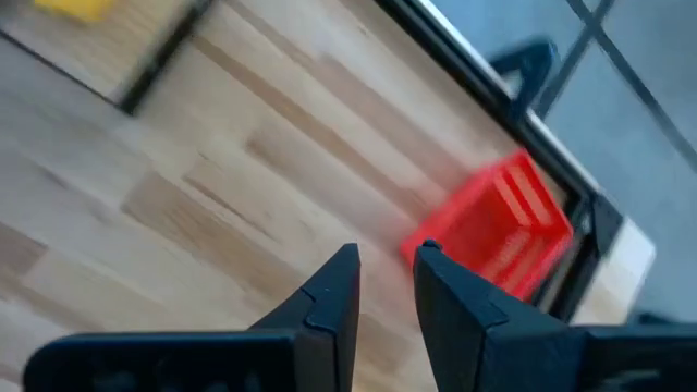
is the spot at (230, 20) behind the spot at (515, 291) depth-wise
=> no
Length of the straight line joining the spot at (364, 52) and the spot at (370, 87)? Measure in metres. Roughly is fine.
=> Around 0.03 m.
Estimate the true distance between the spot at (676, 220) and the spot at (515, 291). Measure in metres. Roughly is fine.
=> approx 1.50 m
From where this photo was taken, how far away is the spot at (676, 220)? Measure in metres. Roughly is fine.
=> Estimated at 1.37 m.
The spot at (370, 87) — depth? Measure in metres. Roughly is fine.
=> I'd estimate 0.33 m.
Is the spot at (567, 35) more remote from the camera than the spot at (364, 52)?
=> yes
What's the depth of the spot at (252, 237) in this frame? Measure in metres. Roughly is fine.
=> The spot at (252, 237) sits about 0.30 m away.
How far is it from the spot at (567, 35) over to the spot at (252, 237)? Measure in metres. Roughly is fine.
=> It comes to 1.35 m.
